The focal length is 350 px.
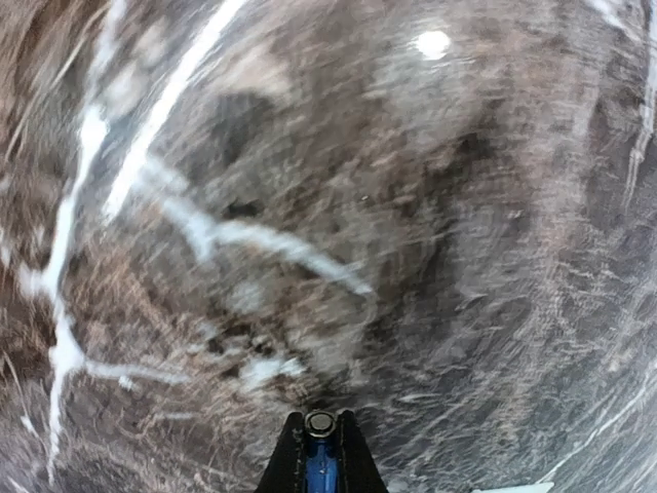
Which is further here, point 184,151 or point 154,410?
point 154,410

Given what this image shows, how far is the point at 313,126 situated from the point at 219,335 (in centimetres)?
6.0

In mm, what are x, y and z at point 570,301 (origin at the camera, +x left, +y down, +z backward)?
(-86, 18, -98)

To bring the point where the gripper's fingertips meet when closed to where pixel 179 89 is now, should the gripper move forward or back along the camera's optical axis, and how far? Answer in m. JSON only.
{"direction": "back", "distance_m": 0.020}

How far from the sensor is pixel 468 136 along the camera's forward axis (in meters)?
0.081

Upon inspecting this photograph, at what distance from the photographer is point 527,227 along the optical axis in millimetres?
89

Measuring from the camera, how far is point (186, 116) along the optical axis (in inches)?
2.99

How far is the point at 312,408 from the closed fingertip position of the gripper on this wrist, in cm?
0.8

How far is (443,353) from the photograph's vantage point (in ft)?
0.324

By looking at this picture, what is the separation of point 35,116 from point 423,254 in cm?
11.4

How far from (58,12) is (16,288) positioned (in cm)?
8.5

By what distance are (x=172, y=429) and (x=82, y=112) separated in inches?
4.02

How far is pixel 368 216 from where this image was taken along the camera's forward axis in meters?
0.086

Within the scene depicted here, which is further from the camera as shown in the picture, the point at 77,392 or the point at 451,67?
the point at 77,392

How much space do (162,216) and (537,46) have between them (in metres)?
0.112

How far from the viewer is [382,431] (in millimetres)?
107

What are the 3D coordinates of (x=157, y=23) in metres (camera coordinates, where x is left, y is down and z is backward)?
(0.040, -0.055, -0.068)

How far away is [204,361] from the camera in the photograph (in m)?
0.094

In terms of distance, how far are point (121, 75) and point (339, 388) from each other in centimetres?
10.6

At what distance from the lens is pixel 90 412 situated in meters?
0.099

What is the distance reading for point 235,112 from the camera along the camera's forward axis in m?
0.077

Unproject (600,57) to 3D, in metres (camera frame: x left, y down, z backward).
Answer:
(-0.089, -0.060, -0.075)

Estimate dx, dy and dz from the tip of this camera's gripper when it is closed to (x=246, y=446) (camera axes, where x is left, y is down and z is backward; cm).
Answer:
(2.5, 1.6, -1.1)

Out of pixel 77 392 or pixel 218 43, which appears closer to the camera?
pixel 218 43

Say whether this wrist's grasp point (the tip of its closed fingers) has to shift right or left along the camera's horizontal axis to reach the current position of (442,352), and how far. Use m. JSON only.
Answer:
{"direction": "right", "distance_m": 0.037}
